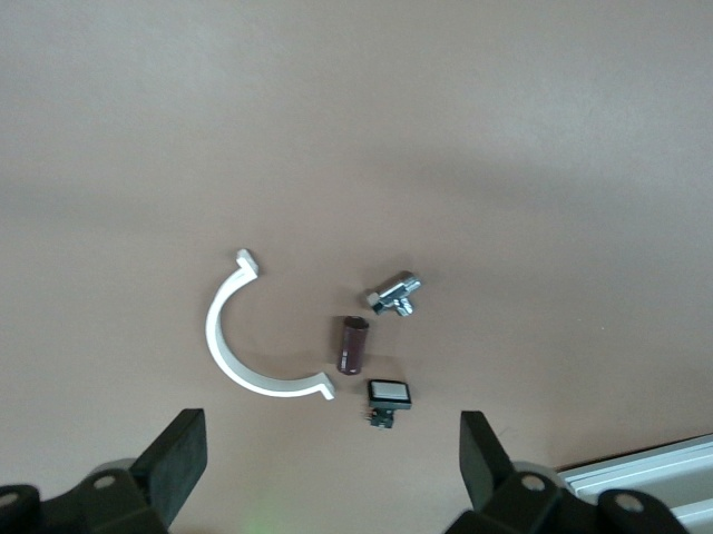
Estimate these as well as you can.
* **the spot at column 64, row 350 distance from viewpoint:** 47.6 centimeters
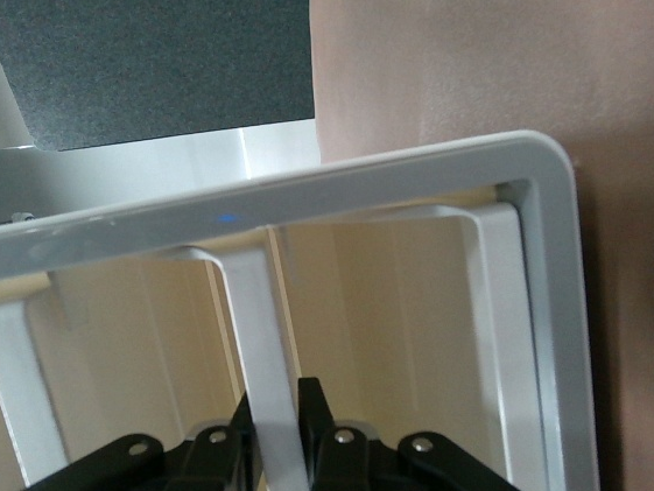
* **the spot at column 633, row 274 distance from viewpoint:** 11.9 centimeters
